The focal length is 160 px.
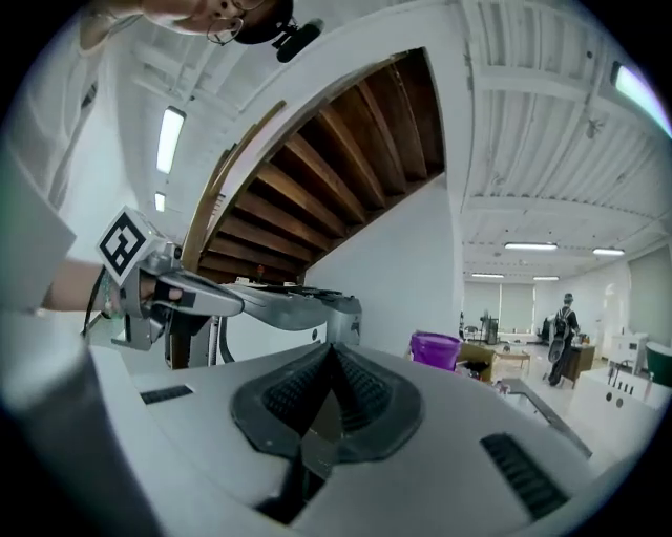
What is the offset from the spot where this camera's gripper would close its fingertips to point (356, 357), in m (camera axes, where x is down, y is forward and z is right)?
(0.002, -0.021, 0.019)

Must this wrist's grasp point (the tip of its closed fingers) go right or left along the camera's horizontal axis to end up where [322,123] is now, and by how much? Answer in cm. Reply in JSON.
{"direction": "left", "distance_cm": 7.7}

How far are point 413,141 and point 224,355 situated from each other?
6.039 feet

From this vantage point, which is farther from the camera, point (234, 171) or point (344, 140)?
point (234, 171)

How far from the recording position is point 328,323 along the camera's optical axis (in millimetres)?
1158

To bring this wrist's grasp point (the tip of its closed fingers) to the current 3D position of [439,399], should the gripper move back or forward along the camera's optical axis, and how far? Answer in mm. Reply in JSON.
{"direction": "back", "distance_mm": 62}

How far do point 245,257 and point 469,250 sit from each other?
4.494m

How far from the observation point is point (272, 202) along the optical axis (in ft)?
4.037

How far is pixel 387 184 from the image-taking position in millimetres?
1445

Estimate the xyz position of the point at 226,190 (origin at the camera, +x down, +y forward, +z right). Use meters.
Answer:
(-0.762, 1.319, -1.117)

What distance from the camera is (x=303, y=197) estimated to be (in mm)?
1239

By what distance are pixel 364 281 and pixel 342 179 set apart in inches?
40.29

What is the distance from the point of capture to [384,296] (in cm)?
152.0

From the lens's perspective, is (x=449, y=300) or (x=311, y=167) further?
(x=449, y=300)

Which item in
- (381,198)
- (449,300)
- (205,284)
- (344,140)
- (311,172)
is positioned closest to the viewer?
(205,284)

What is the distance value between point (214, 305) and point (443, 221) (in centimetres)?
176.7

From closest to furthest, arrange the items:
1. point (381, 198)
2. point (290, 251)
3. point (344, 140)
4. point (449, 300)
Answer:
point (344, 140)
point (449, 300)
point (381, 198)
point (290, 251)

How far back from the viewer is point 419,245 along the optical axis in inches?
56.50

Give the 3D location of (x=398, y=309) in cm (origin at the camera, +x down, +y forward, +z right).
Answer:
(43.0, 143.5, 59.6)

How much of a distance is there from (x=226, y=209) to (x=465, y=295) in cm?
609.9

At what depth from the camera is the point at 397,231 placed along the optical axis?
1.557 meters

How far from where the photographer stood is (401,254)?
1.504 metres

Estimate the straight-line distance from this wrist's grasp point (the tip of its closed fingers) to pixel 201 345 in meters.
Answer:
0.850

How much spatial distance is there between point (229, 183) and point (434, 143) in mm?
1951

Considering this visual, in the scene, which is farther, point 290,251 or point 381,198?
point 290,251

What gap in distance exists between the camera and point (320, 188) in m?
1.219

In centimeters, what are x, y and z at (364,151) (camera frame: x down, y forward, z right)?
(-92.1, 110.3, 22.8)
